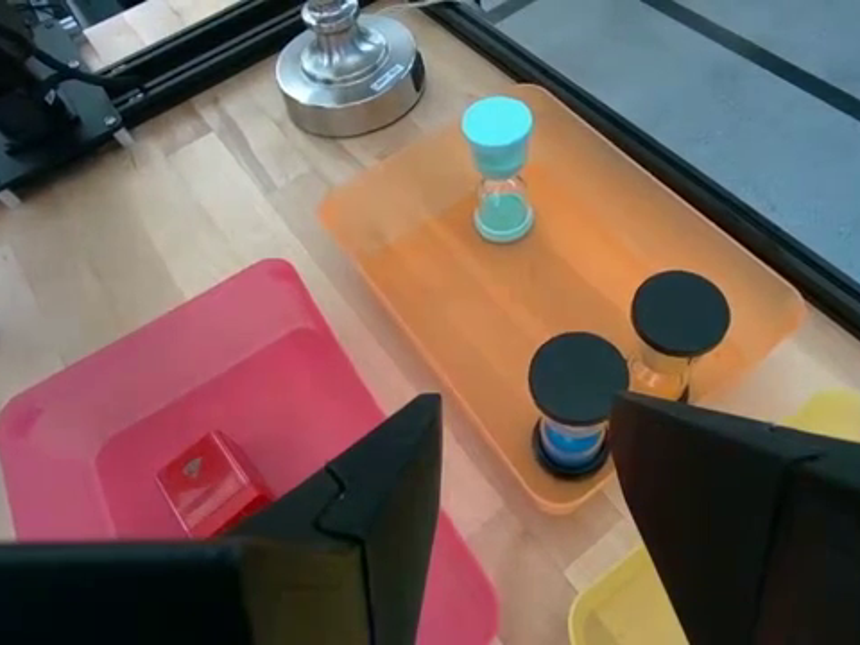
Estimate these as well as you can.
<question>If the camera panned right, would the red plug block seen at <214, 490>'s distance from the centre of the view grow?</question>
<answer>yes</answer>
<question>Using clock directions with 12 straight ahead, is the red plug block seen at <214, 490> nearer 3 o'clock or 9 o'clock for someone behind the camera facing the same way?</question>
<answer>9 o'clock</answer>
